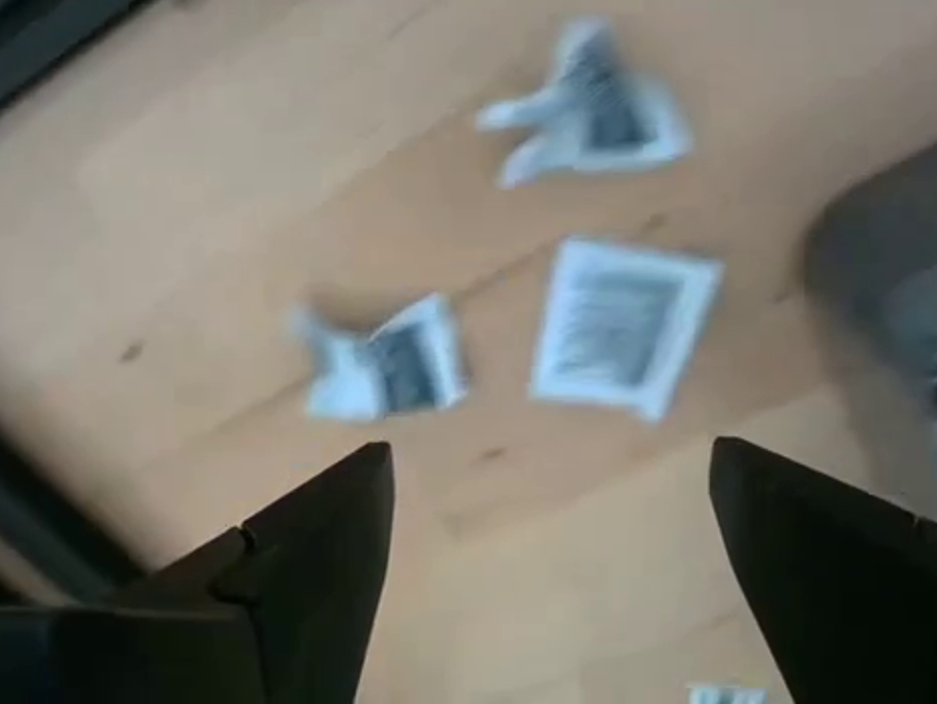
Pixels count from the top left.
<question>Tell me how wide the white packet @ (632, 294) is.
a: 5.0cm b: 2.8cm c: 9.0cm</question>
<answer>a</answer>
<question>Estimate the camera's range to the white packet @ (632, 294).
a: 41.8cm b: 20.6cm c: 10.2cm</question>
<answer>b</answer>
